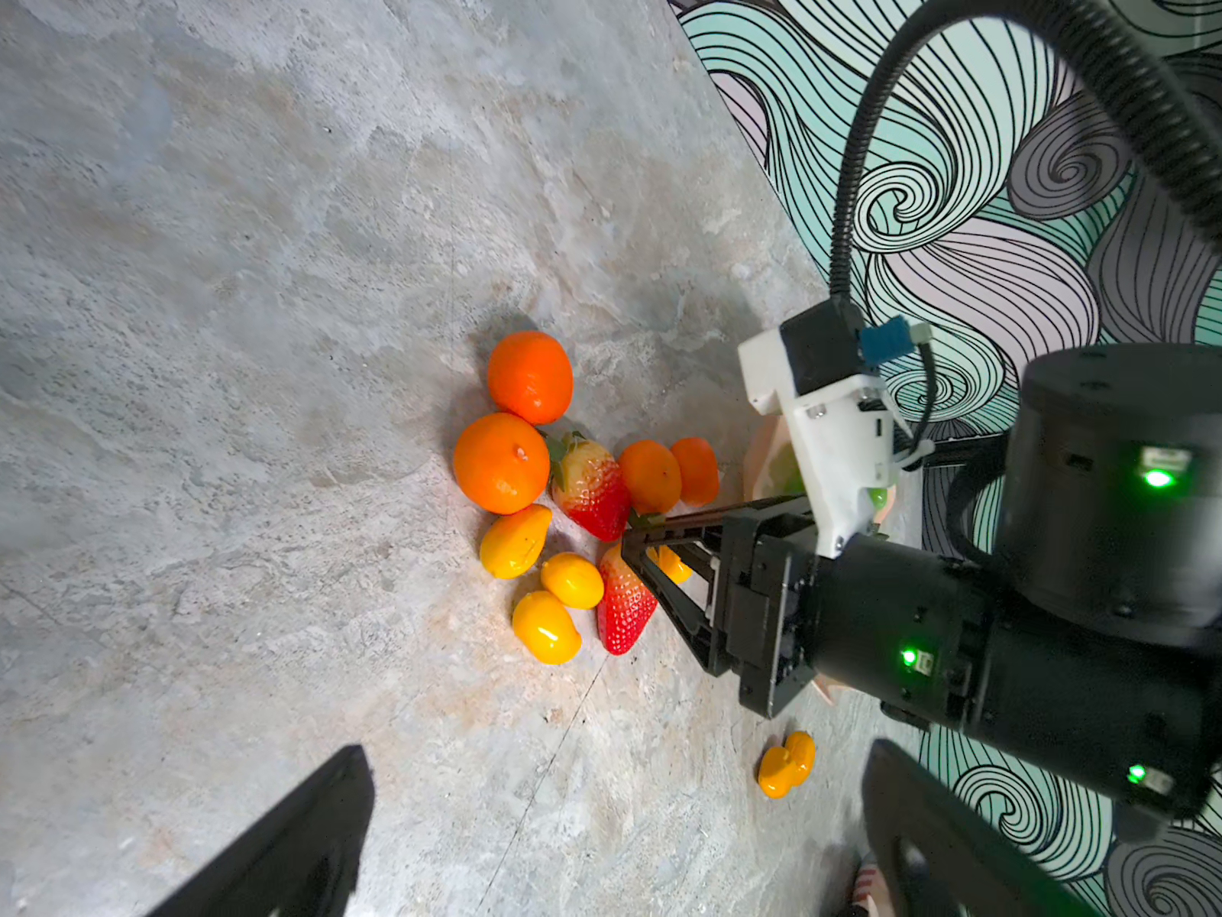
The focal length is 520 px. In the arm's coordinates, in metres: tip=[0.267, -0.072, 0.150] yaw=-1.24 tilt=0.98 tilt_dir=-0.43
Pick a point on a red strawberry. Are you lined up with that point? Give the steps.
Red strawberry: pixel (592, 494)
Going straight down, the gripper lands at: (335, 669)
Offset right in the image ≈ 0.103 m
Offset up in the image ≈ 0.068 m
Image right, in the arm's axes = (cos(yaw), sin(yaw)) = (cos(-1.24), sin(-1.24)) = (0.325, -0.946)
Image up, in the arm's axes = (-sin(yaw), cos(yaw)) = (0.946, 0.325)
Move = offset right × image right + offset up × image up = 0.103 × (0.325, -0.946) + 0.068 × (0.946, 0.325) = (0.098, -0.075) m
Target = tip + move = (0.267, -0.072) + (0.098, -0.075) = (0.365, -0.147) m
Distance to move = √(0.098² + (-0.075)²) = 0.123 m
Lined up (within 0.02 m)? 0.123 ≥ 0.02, so no
